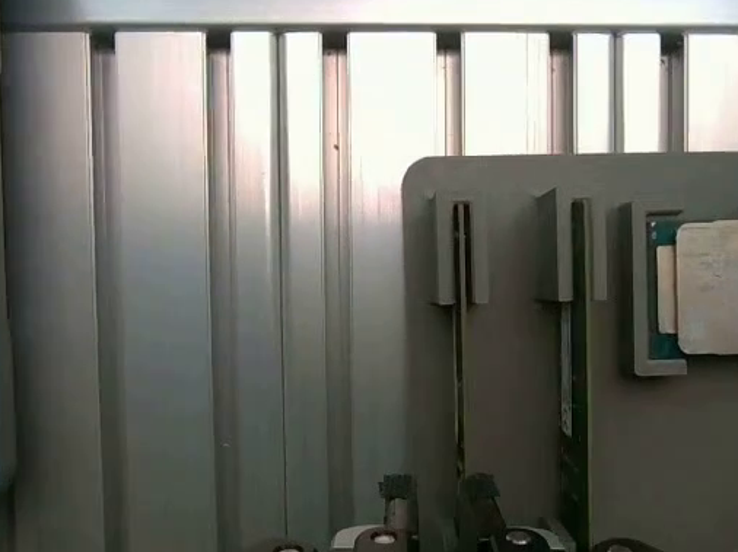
Please determine how far apart the square processor at (x=735, y=289) and the spot at (x=511, y=64) are.
106 mm.
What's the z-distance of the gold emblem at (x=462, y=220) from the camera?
This image doesn't seem to have a gold emblem in it.
Check whether the distance from the camera to the ram at (x=461, y=369) is below 100 mm. Return a boolean.
False
